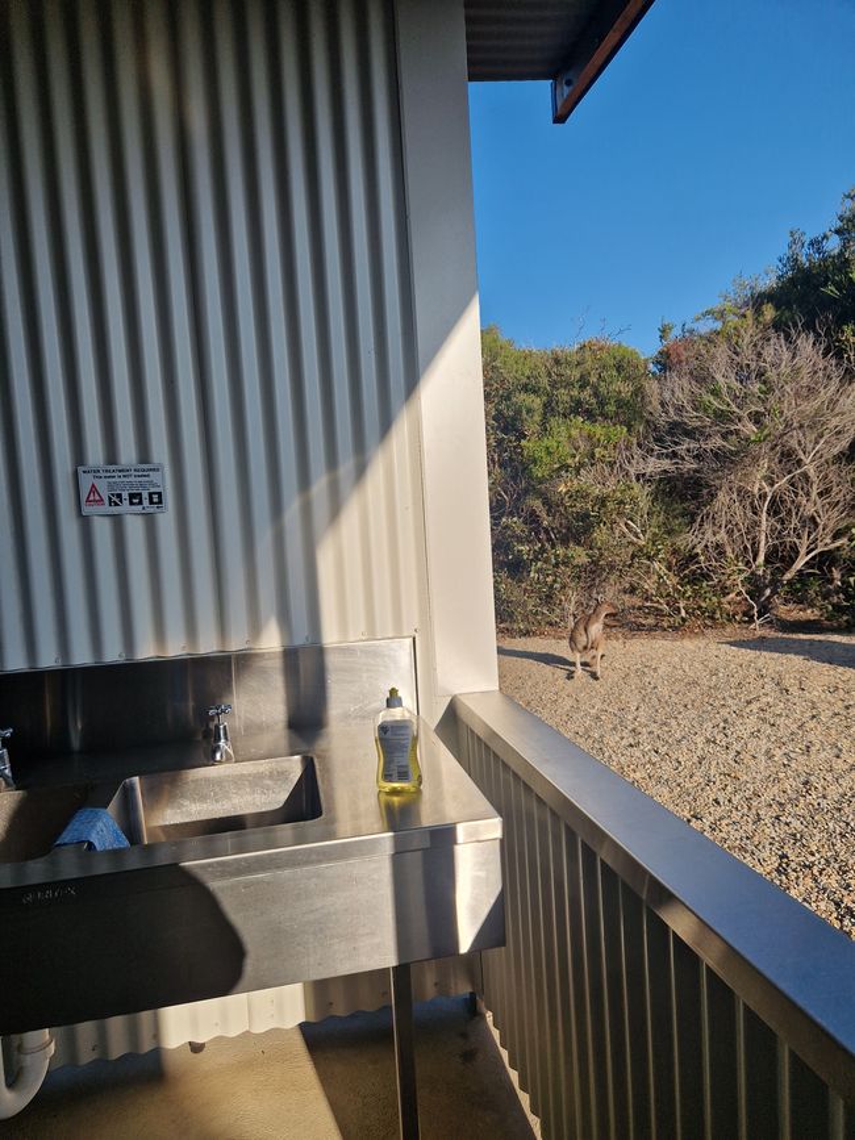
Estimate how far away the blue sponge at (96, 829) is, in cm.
119.2
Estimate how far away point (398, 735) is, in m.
1.190
